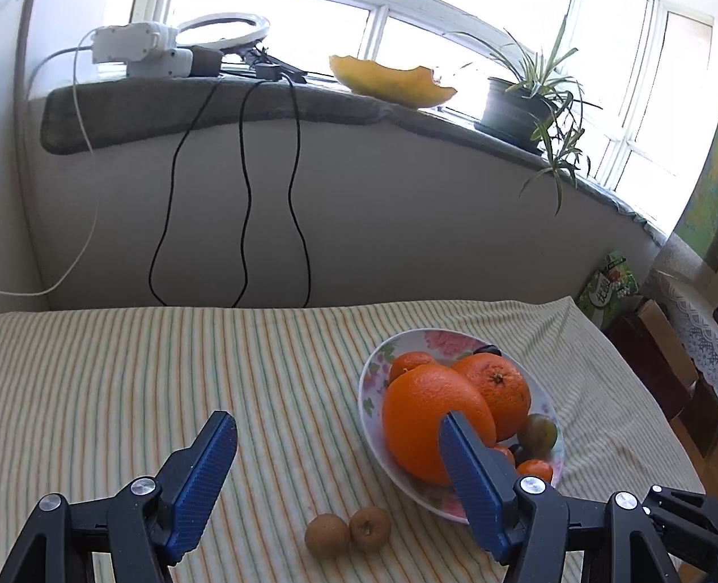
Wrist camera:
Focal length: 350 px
Q1. Is pixel (408, 98) at a shallower depth than pixel (555, 501)?
A1. no

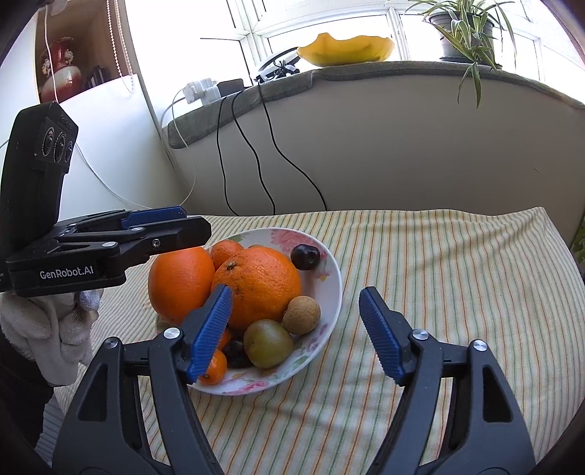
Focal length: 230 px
Q2. Is pixel (276, 258) at a shallower depth than pixel (411, 358)?
A2. no

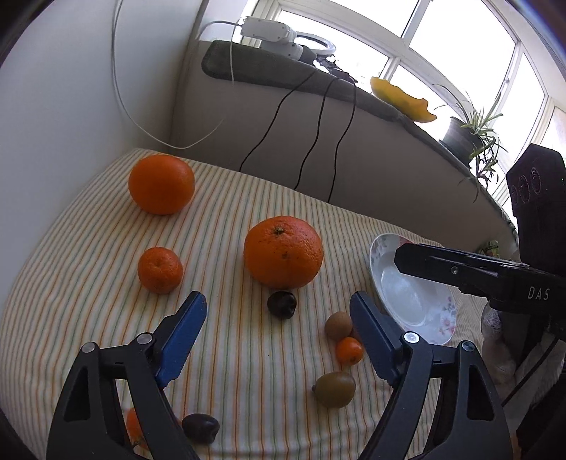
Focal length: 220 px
Q3. Is pixel (188, 396) at a shallower depth than pixel (388, 253)?
A3. yes

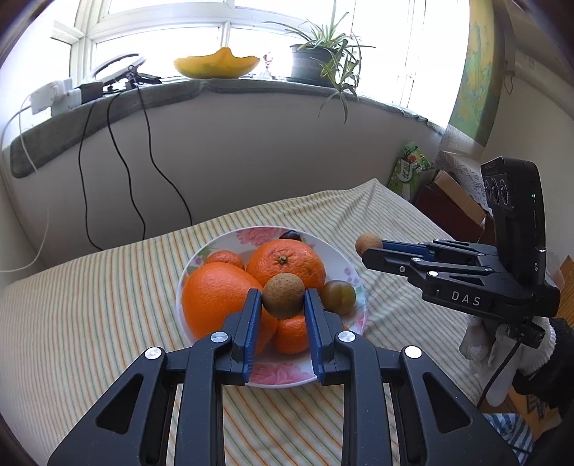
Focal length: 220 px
Q4. Is pixel (284, 123) at a shallower depth than pixel (426, 150)?
A4. yes

